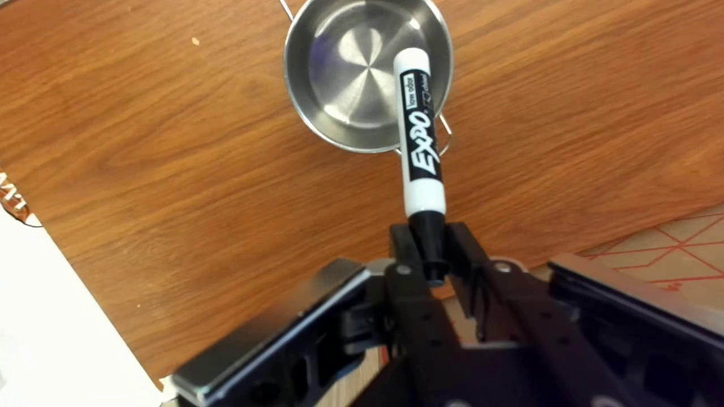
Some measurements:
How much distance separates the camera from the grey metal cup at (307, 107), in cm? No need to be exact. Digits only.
27
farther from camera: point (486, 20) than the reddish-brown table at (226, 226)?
No.
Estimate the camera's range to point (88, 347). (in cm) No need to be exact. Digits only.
130
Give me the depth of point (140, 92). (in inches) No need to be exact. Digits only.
12
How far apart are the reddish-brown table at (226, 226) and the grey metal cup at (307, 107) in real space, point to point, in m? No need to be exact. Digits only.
0.14
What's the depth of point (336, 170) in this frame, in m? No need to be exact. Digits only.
0.33
